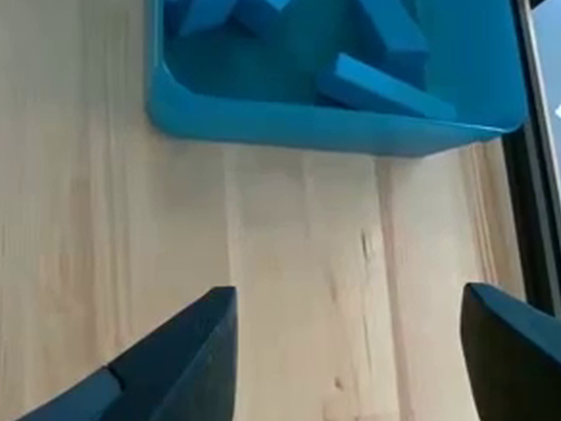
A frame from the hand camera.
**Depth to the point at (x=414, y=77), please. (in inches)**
14.3

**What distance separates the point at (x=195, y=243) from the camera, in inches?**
11.7

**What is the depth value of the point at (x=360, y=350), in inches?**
12.6

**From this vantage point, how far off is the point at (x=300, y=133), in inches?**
11.8

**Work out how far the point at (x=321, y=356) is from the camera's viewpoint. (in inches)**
12.2

